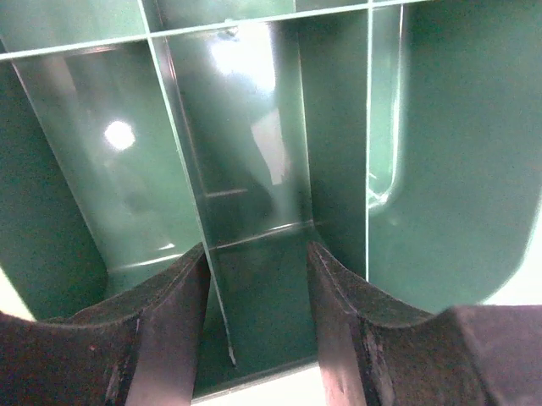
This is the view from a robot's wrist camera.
**Camera-to-surface at 174,78 range?
(A) 5.8 inches
(B) 11.3 inches**
A

**between the surface at 326,367 and the surface at 449,172 which is further from camera
(A) the surface at 449,172
(B) the surface at 326,367**
A

**From the camera's point of view, which is nearer: the surface at 125,353 or the surface at 262,13?
(A) the surface at 262,13
(B) the surface at 125,353**
B

**What's nearer the camera in this picture, the surface at 314,80 or the surface at 330,231?
(A) the surface at 314,80
(B) the surface at 330,231**
A

